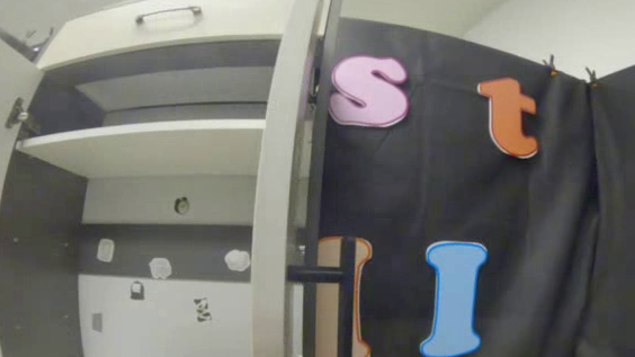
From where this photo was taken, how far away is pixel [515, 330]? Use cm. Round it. 64 cm.
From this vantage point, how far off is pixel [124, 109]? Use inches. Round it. 29 in.
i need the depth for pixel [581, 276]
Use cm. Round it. 64 cm.
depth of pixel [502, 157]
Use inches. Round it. 30 in.
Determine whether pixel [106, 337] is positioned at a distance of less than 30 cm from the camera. No.
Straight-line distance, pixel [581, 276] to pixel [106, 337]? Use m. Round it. 1.07 m.
